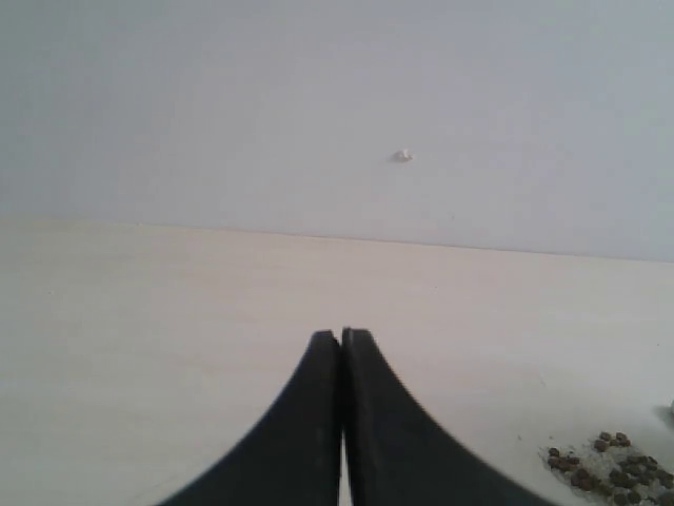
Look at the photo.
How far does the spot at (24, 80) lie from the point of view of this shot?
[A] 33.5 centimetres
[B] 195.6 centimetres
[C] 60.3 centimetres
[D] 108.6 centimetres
[C] 60.3 centimetres
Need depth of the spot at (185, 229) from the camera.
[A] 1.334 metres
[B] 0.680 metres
[B] 0.680 metres
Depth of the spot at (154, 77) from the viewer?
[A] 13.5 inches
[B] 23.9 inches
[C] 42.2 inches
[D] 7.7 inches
[B] 23.9 inches
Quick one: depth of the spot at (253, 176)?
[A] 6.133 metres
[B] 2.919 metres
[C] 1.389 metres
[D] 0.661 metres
[D] 0.661 metres
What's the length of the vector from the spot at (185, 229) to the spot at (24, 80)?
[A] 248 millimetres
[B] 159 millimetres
[A] 248 millimetres
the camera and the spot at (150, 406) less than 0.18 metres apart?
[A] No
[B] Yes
[A] No
